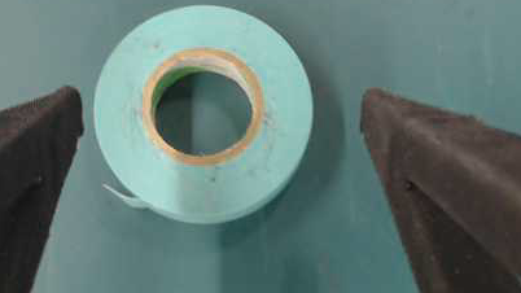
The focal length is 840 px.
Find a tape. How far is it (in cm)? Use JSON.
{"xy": [223, 186], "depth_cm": 19.8}
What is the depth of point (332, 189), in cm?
20.8
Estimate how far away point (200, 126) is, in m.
0.215
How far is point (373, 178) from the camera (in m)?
0.209
